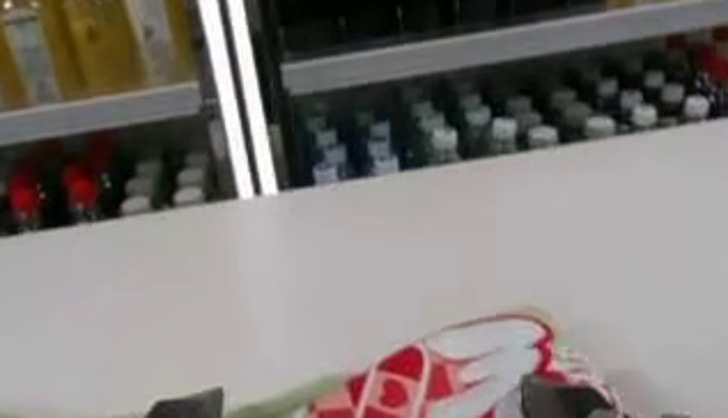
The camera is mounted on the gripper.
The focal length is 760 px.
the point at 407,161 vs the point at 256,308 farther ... point at 407,161
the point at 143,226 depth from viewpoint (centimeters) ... 42.9
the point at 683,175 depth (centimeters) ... 40.9
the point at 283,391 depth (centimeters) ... 28.9
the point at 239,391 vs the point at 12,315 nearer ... point at 239,391
